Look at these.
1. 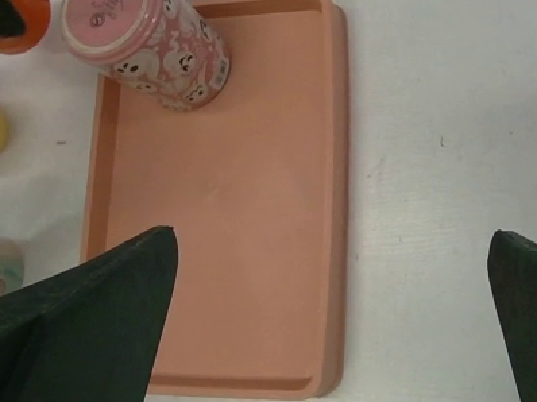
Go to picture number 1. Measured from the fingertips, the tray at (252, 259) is 30.9 cm away.
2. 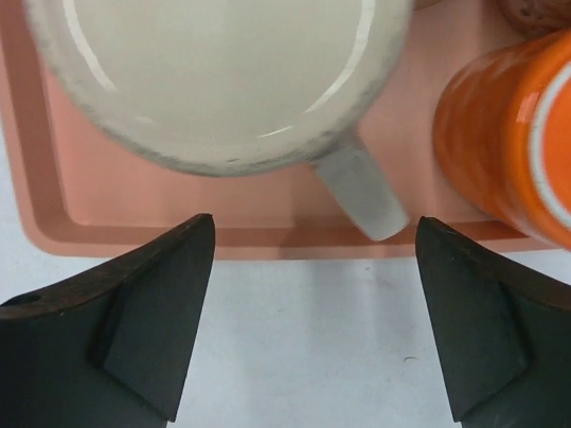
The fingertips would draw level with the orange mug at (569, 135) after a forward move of 1.5 cm.
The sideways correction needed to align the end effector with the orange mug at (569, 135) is 8.4 cm to the right.
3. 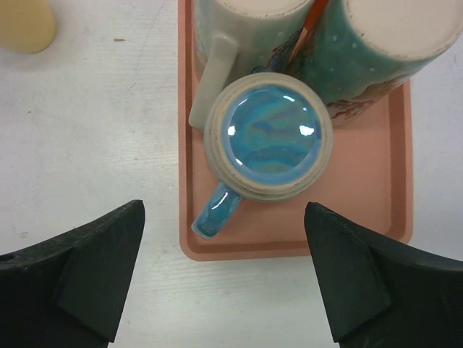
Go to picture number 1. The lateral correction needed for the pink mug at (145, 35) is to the left.
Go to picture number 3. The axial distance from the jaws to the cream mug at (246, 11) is 8.7 cm.
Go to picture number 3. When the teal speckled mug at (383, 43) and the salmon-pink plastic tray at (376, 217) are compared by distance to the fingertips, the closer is the teal speckled mug.
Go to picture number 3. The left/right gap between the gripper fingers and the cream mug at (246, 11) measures 1.2 cm to the right.
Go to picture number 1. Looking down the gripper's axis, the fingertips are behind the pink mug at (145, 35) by 23.2 cm.
